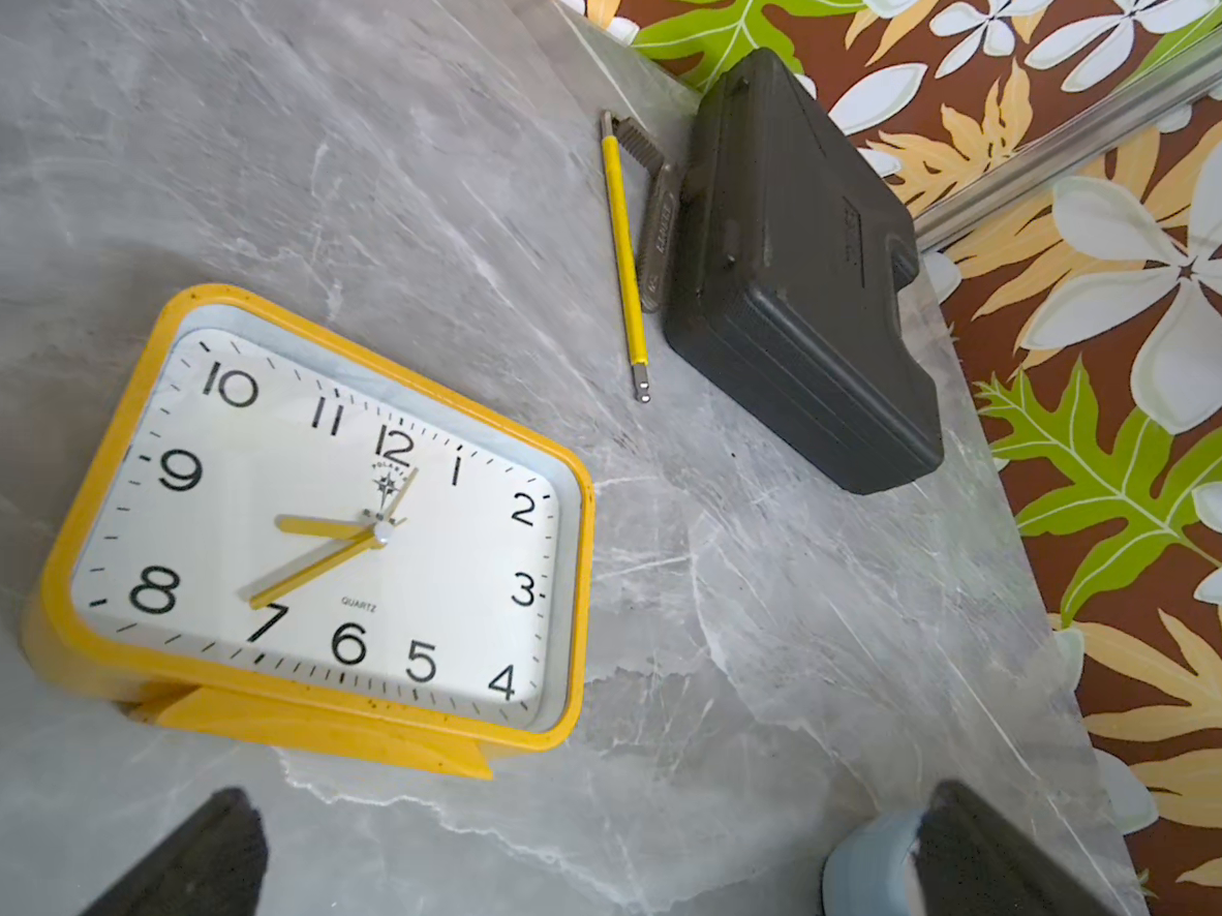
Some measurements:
The yellow clock at (x=319, y=569) has a width of 0.14 m.
Looking through the camera, the yellow clock at (x=319, y=569) is about 0.19 m away.
